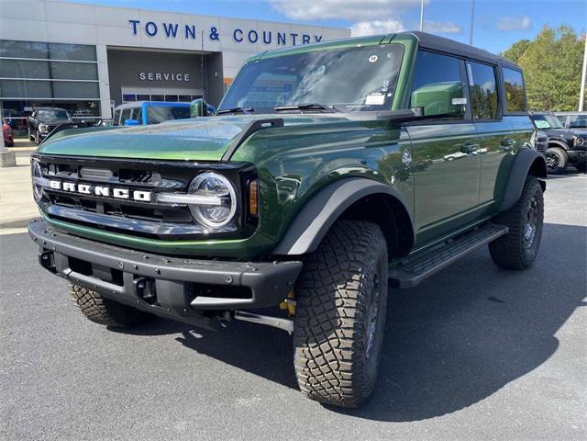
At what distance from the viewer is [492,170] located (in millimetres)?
4477

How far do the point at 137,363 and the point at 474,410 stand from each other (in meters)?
2.02

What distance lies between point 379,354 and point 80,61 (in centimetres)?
2667

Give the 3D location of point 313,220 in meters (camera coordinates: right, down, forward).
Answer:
(0.09, 0.00, 2.34)

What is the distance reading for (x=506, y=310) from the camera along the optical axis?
4.12 meters

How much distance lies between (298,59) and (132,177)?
1930 millimetres

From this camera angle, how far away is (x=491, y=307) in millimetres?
4195

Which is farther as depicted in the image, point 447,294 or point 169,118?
point 169,118

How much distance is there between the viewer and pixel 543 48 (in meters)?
36.5

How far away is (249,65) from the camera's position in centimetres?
435

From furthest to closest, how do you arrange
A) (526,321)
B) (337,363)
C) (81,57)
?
1. (81,57)
2. (526,321)
3. (337,363)

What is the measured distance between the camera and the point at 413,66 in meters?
3.39

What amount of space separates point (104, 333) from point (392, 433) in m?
2.18

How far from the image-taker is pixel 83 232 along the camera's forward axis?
8.86ft

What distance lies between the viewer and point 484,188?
4.36m

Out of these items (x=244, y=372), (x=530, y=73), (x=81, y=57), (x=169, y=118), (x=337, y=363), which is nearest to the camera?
(x=337, y=363)

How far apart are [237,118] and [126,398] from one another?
1799 mm

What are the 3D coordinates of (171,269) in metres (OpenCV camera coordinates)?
(-0.54, 0.22, 2.23)

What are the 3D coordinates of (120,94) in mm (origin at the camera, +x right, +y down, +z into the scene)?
(-10037, -7321, 29266)

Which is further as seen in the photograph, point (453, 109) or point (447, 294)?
point (447, 294)

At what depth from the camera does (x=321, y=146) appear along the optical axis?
8.38 feet

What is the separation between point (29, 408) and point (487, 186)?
12.4 ft

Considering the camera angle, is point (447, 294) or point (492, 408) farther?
point (447, 294)
